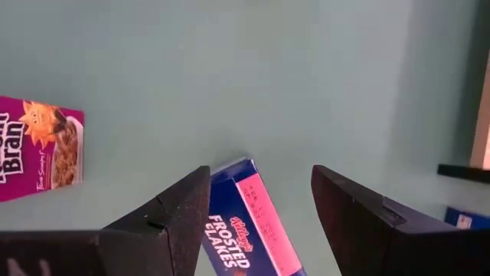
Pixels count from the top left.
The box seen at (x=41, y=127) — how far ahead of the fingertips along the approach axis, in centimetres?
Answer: 9.3 cm
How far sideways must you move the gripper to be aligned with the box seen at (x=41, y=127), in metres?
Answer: 0.176 m left
